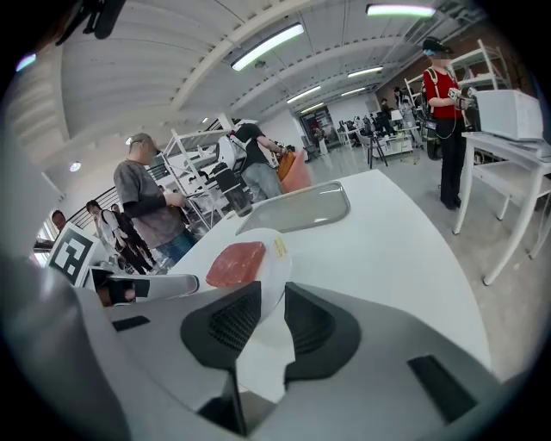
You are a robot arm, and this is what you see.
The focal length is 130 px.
(1) what depth is the spot at pixel (349, 166) at
Measure in centimetres. Number only.
Solution: 286
(2) how far the spot at pixel (308, 190) from the spot at pixel (173, 154)
Measure in centimetres. Number only.
Solution: 253
(3) Of the two, the spot at pixel (354, 159) and the spot at pixel (308, 190), which one is farther back?
Solution: spot at pixel (354, 159)
(4) Find out if the spot at pixel (339, 170) is farther than 400 centimeters from the camera
Answer yes or no.
Solution: no
(5) How far off is the spot at pixel (173, 154) from whoever took this picture in centimetres? Number only.
Solution: 182
(6) How far does the camera sit from the spot at pixel (206, 104) in centimetres? Number only.
Solution: 238
